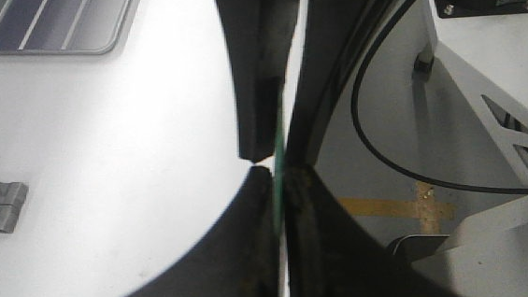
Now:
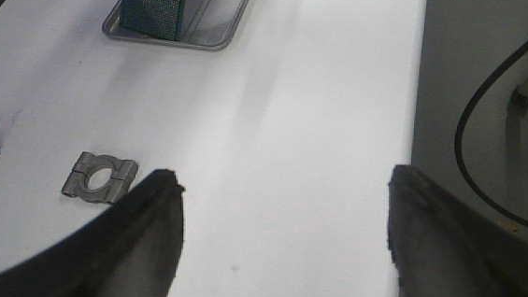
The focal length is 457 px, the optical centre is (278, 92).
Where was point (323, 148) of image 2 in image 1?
[224, 137]
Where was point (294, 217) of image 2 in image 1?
[200, 211]
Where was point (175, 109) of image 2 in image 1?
[63, 121]
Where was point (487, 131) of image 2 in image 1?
[396, 99]
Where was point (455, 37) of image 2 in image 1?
hidden
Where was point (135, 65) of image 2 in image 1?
[14, 80]
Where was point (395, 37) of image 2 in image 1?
hidden
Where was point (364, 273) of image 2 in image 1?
hidden
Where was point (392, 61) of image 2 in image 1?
hidden
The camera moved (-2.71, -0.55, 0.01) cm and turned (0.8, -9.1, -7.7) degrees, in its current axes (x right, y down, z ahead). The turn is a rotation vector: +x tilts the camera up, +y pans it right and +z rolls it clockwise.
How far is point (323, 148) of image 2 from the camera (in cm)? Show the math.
In image 1: (224, 137)
Lens distortion: small
Without the rotation = (224, 137) rotated by (-0.8, 9.1, 7.7) degrees = (291, 140)
Shift in x = 291 - 323 = -32 px
Pixels from centre = 291 - 278 = 13 px
Depth = (focal length * move right - pixels from centre * move ahead) / shift = (457 * (-2.71) - 13 * 0.01) / (-32) = (-1238.47 - 0.13) / (-32) = -1238.6 / (-32) = 38.7 cm
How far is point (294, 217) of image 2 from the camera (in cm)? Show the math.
In image 1: (200, 211)
Lens distortion: small
Without the rotation = (200, 211) rotated by (-0.8, 9.1, 7.7) degrees = (258, 209)
Shift in x = 258 - 294 = -36 px
Pixels from centre = 258 - 278 = -20 px
Depth = (focal length * move right - pixels from centre * move ahead) / shift = (457 * (-2.71) - (-20) * 0.01) / (-36) = (-1238.47 - (-0.2)) / (-36) = -1238.27 / (-36) = 34.4 cm
